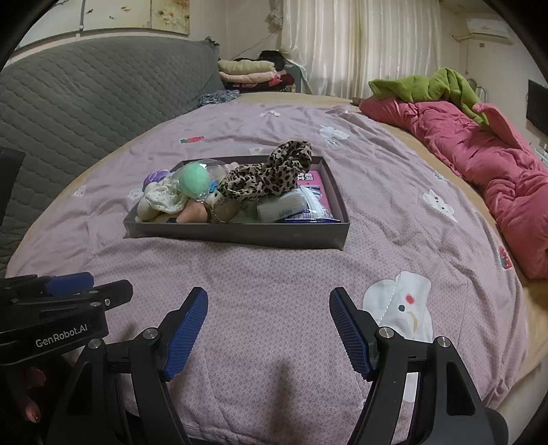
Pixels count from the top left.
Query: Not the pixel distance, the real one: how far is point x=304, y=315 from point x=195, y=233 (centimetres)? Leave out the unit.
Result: 15.5
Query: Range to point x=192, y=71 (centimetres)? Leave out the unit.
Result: 103.0
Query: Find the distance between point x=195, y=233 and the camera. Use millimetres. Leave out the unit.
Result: 243
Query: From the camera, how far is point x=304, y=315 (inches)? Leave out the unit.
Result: 7.5
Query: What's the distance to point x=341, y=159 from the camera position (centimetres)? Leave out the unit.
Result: 42.3
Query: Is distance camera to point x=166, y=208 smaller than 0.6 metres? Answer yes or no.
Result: yes
